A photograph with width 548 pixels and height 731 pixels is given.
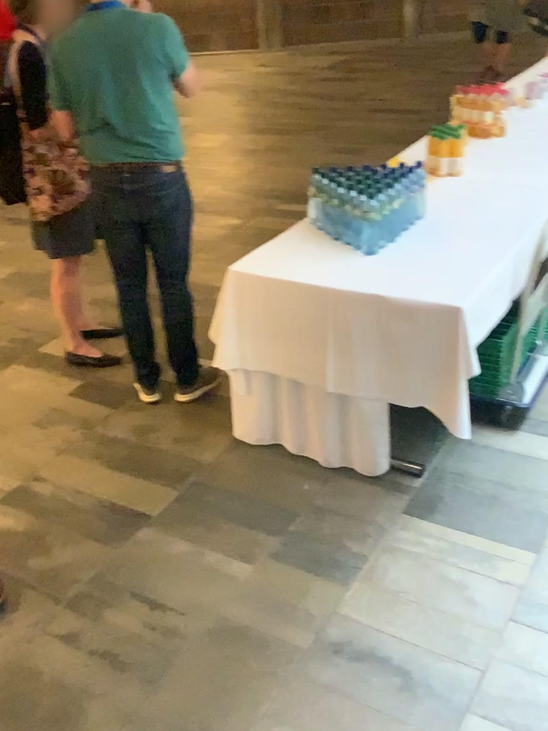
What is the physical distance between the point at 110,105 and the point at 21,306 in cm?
193

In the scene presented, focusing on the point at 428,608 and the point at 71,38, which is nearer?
the point at 428,608

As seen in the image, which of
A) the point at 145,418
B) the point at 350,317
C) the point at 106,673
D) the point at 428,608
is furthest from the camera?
the point at 145,418

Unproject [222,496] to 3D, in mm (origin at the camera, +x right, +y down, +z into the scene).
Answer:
(-185, 471, 2952)

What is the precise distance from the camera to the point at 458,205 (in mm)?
3306

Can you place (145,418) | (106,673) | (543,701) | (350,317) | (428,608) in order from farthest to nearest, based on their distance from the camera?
(145,418) → (350,317) → (428,608) → (106,673) → (543,701)

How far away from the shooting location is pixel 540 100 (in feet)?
15.2

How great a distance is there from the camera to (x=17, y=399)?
12.0ft

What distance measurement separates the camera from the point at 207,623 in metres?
2.42

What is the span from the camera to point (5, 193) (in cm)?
334

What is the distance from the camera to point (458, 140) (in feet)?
13.2

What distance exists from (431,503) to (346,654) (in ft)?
2.40

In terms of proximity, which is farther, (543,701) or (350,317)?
(350,317)

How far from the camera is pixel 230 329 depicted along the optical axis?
2.92 m

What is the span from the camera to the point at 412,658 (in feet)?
7.42

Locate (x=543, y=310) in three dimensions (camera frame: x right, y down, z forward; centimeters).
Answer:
(127, -26, 395)

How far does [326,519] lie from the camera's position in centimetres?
281

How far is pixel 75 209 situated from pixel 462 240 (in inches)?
59.7

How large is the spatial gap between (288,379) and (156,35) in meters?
1.33

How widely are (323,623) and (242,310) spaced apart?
1095 millimetres

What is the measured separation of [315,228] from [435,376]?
77 centimetres

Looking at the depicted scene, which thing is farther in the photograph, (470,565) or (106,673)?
(470,565)

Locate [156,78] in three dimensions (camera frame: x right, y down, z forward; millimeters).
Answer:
(-426, -1042, 3002)
